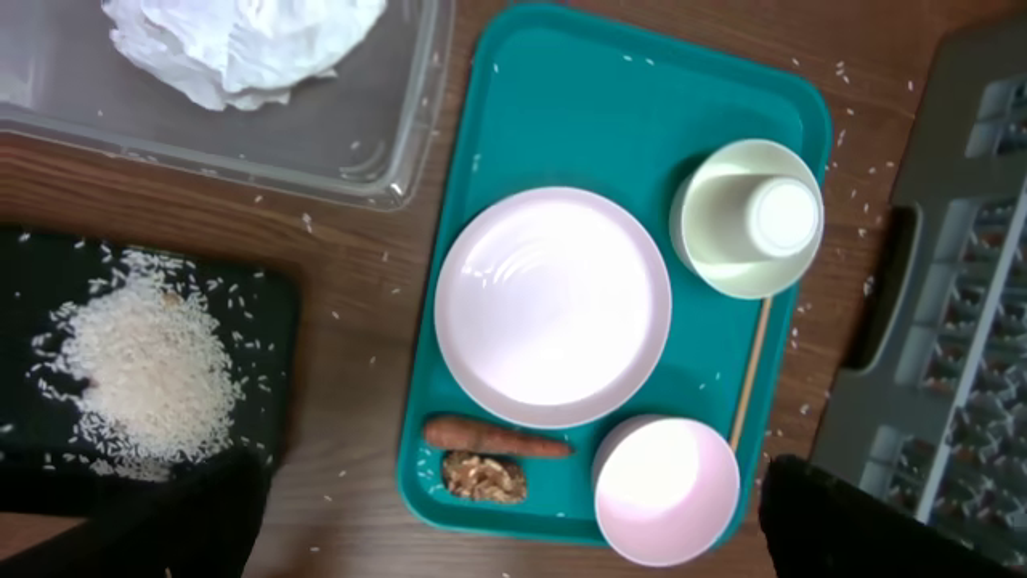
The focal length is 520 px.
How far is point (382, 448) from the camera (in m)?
0.41
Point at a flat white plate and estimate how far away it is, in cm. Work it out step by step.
Position in the image: (554, 305)
Edges: (552, 187), (552, 429)
Size in the image = 429 - 187 = 242 px
Physical size ~ 18.9 cm
Depth = focal length * physical size / size in the image = 520 * 18.9 / 242 = 40.6 cm
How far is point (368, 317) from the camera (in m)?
0.40
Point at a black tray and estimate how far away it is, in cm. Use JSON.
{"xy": [32, 273], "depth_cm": 35.7}
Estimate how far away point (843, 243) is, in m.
0.47
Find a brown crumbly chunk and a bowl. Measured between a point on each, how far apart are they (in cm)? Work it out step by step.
Brown crumbly chunk: pixel (483, 476), depth ~ 41.1 cm
Bowl: pixel (706, 241), depth ~ 38.4 cm
Gap in the image plane ~ 24.7 cm
Depth gap = 41.1 - 38.4 = 2.7 cm
Distance = sqrt(gap in the image plane**2 + depth gap**2) = sqrt(24.7**2 + 2.7**2) = 24.8 cm
